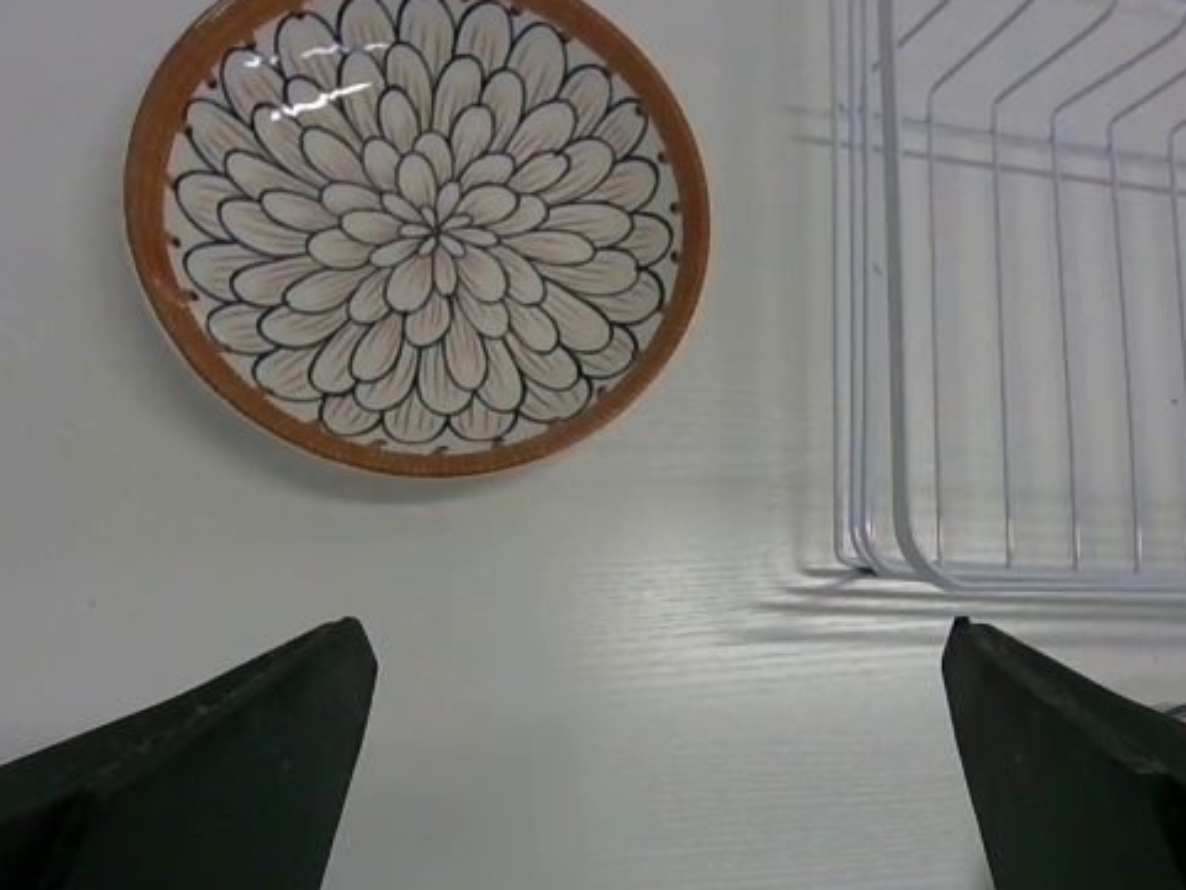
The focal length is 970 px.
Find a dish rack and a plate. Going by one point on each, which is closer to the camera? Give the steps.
Dish rack: at (1145, 161), depth ~ 46.1 cm
Plate: at (417, 203), depth ~ 36.8 cm
Depths: 36.8 < 46.1
Answer: plate
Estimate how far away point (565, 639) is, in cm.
35.8
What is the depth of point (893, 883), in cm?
37.0
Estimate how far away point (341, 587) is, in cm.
34.3
